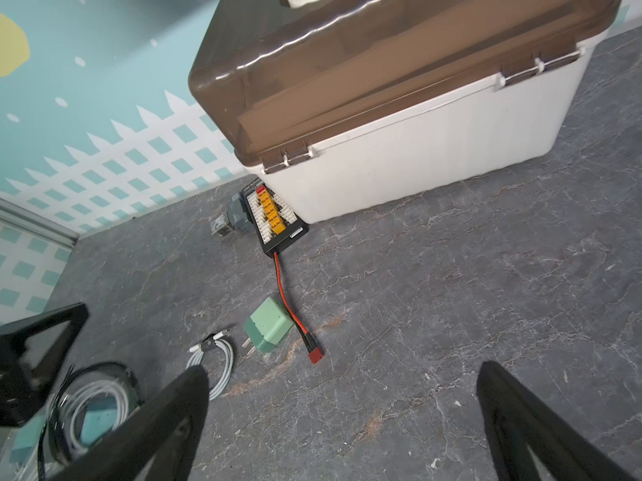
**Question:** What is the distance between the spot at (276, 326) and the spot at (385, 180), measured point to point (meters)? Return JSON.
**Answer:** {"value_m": 0.199}

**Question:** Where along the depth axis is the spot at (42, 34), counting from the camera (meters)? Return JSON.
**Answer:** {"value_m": 0.372}

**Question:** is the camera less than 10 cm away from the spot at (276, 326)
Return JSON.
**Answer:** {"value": false}

